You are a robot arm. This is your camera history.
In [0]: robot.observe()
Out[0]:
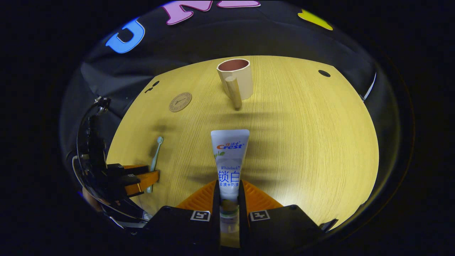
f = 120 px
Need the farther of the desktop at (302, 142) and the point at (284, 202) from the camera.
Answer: the desktop at (302, 142)
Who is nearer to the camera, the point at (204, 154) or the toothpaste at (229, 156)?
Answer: the toothpaste at (229, 156)
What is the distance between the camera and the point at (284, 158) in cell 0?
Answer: 192 millimetres
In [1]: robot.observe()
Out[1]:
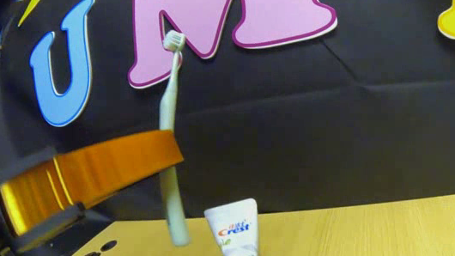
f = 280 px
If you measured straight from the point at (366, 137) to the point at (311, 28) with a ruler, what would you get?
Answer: 213 millimetres
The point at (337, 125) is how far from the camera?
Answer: 409 millimetres
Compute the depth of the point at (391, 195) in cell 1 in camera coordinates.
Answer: 413 millimetres
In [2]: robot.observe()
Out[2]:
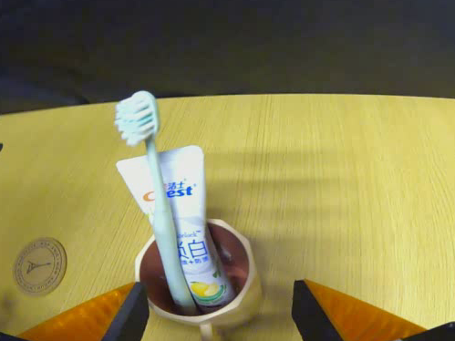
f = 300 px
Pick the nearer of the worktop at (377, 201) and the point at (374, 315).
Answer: the point at (374, 315)
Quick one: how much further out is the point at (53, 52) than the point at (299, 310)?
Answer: 235 millimetres
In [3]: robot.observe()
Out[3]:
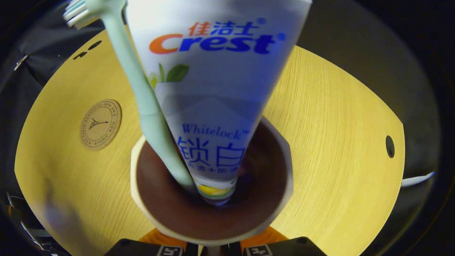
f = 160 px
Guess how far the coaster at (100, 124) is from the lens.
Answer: 178 millimetres
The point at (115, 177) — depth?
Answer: 150 millimetres
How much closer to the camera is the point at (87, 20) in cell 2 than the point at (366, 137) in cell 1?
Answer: 89 millimetres
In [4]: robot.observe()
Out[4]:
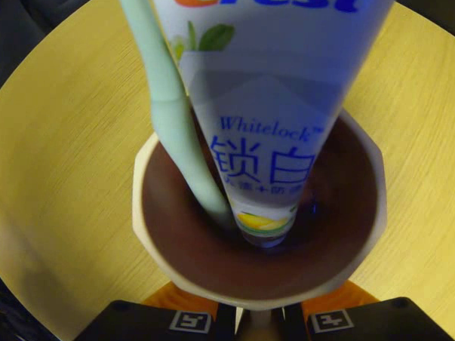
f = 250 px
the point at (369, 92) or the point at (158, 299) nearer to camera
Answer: the point at (158, 299)
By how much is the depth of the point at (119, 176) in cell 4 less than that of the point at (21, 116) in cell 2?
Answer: 372 millimetres
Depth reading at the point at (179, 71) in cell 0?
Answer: 519 millimetres
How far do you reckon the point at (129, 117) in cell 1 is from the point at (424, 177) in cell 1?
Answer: 583 millimetres
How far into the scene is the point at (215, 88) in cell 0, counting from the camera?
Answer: 346 millimetres
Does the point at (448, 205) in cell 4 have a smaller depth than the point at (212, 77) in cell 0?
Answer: yes
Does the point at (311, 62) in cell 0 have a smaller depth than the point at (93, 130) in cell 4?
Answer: no
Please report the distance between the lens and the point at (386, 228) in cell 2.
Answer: 263 millimetres
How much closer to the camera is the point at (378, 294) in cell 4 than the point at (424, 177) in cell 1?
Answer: 227 millimetres
